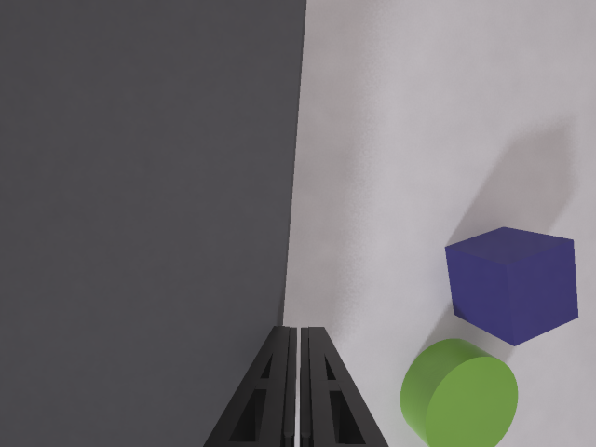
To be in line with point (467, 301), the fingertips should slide 8.4cm right.
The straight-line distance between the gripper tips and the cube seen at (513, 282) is 12.1cm.
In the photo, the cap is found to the right of the gripper.
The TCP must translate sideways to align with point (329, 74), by 1.2cm right.
